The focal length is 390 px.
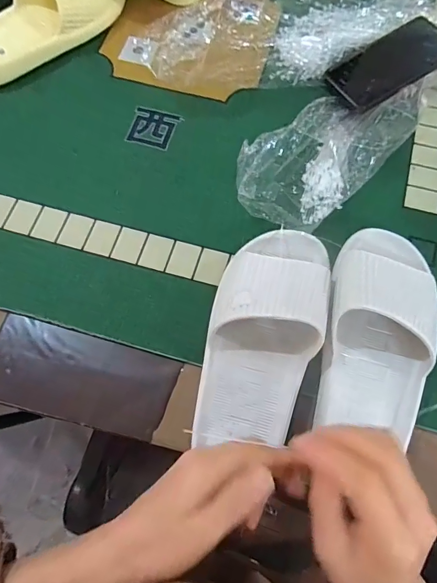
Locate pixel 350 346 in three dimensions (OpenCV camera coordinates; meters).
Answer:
(0.122, 0.051, 0.354)

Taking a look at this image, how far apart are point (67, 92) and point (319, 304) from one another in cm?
42.4

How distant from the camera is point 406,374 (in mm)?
342

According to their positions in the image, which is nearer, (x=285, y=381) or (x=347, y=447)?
(x=347, y=447)

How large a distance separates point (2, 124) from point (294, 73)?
36.7cm

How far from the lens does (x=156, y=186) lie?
511 millimetres

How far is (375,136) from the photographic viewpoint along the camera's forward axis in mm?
453

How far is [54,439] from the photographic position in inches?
41.40

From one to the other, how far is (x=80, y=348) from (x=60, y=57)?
1.294 feet

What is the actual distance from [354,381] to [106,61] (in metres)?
0.505

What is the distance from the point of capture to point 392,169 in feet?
1.505

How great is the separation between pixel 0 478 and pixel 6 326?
2.713ft

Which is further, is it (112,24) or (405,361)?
(112,24)

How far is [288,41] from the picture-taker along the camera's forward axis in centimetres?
50.5

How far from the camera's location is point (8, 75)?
525mm

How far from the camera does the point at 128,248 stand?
433 mm

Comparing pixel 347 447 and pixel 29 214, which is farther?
pixel 29 214

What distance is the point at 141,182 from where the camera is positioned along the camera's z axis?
513 millimetres

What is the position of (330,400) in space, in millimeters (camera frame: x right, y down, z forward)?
(103, 100, 350)

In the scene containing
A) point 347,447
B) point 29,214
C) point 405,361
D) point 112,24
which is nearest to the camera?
point 347,447

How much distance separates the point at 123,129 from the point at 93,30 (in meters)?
0.150

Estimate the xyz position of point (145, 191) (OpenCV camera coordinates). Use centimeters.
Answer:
(-9.1, -12.5, 51.2)

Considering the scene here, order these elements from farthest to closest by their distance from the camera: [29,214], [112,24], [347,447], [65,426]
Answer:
[65,426] > [112,24] > [29,214] > [347,447]
